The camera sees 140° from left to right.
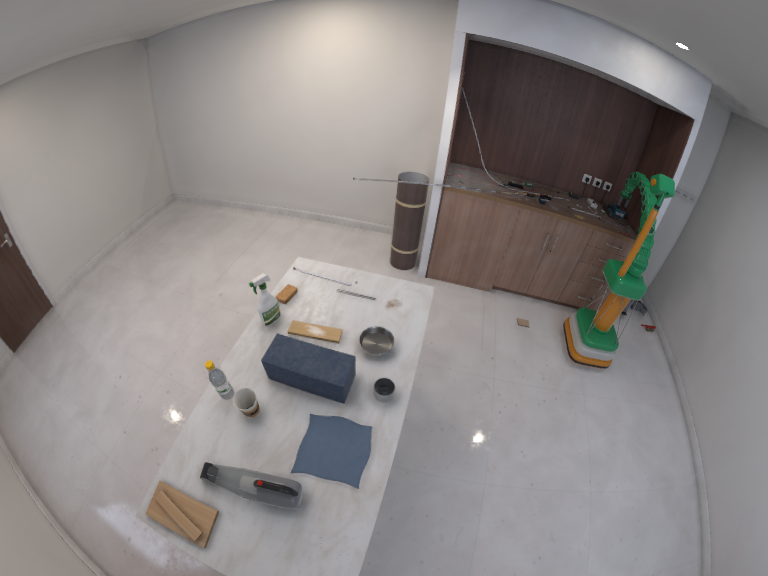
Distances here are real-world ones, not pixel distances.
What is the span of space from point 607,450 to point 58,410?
4.334 meters

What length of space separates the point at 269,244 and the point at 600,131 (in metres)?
3.455

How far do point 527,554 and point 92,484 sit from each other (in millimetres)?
2817

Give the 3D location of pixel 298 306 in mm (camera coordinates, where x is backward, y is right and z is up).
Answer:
(-1491, -415, -90)

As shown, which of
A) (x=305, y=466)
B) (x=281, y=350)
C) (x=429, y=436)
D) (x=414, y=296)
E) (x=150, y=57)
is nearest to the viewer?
(x=305, y=466)

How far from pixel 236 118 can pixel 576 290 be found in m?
3.980

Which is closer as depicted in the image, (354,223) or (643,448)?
(643,448)

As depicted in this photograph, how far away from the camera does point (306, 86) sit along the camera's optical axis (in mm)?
2564

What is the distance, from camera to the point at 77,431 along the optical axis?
1396 millimetres

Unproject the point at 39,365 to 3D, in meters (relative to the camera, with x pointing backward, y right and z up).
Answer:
(-1.660, -3.348, -0.753)

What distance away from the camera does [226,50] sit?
93.75 inches

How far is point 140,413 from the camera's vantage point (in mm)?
1661

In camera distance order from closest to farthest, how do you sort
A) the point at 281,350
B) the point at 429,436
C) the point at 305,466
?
1. the point at 305,466
2. the point at 281,350
3. the point at 429,436

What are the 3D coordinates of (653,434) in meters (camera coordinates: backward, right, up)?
(-1.725, 2.226, -1.210)

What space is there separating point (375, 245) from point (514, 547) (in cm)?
292.2

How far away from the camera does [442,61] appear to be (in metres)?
2.160

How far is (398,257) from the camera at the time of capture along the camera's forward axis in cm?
292.9

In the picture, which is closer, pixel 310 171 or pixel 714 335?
pixel 714 335

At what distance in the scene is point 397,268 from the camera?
3.017m

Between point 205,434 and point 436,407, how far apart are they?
57.61 inches

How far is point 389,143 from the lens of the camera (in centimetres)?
279.5

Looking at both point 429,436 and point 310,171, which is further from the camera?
point 310,171

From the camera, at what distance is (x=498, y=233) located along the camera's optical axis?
8.057 ft
